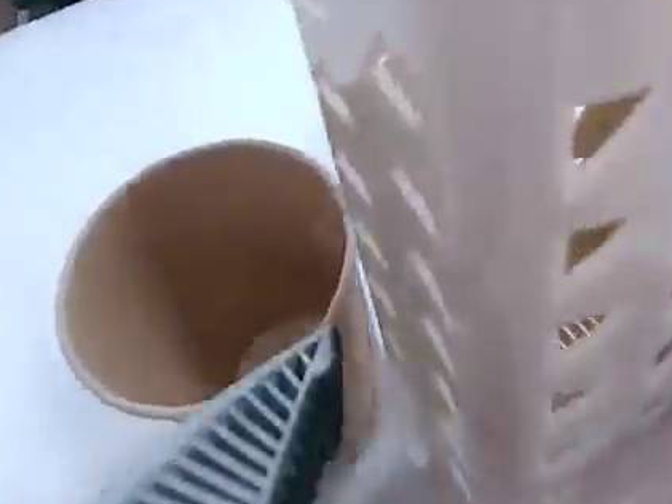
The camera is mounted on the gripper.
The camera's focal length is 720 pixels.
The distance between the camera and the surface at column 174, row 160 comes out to 195 mm.
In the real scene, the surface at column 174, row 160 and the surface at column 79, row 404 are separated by 113 mm, point to point.
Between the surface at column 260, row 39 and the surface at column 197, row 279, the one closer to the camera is the surface at column 197, row 279.
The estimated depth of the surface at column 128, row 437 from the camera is 250 mm.
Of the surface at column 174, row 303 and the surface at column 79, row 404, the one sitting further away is the surface at column 79, row 404.
